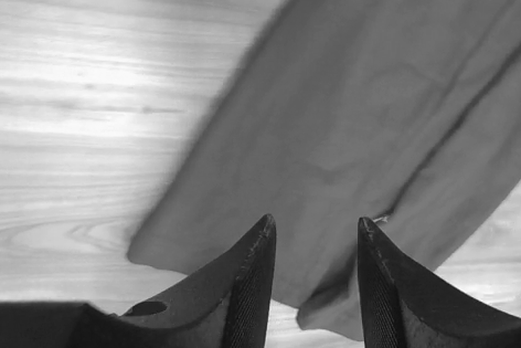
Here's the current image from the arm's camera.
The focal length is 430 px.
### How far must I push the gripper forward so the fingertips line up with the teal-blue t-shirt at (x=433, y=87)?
Approximately 13.3 cm.

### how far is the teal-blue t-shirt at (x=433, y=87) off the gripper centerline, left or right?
Right by 7.2 cm.

